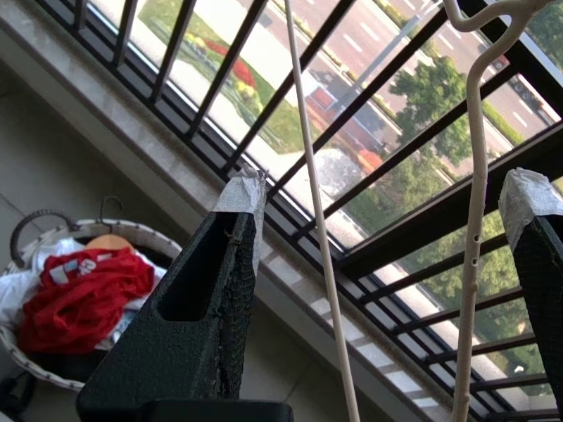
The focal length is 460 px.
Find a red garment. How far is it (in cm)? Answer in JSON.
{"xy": [72, 312], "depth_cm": 78.6}
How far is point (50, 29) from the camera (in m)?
1.058
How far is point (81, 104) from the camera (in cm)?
106.9
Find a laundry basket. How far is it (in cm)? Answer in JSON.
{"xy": [153, 244], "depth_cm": 92.2}
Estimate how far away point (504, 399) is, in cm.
109.8
